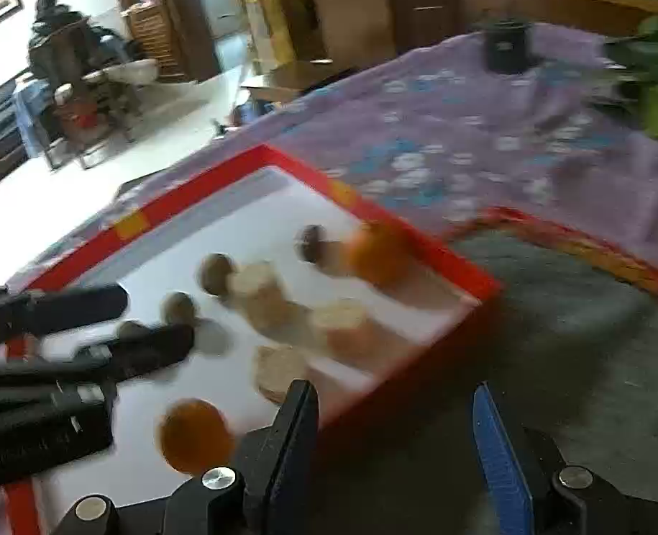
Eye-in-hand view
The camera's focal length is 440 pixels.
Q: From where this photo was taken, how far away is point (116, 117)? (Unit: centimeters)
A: About 299.0 cm.
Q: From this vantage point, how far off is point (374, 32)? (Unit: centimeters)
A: About 143.8 cm.
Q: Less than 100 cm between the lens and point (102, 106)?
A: No.
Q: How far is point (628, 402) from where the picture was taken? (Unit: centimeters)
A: About 15.7 cm.
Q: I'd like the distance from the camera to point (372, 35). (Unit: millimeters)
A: About 1453 mm.
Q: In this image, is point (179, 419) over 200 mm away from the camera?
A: No.
